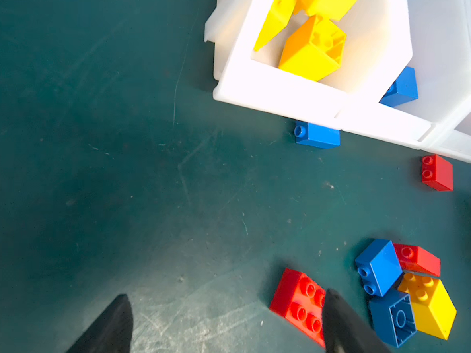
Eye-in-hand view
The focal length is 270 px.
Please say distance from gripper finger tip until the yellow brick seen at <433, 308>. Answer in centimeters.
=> 25.0 centimeters
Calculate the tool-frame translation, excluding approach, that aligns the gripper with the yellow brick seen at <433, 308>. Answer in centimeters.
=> right: 18.7 centimeters and down: 14.2 centimeters
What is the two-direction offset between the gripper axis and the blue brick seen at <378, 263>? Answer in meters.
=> right: 0.134 meters and down: 0.105 meters
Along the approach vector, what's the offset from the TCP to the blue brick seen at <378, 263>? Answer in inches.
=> 4.0 inches
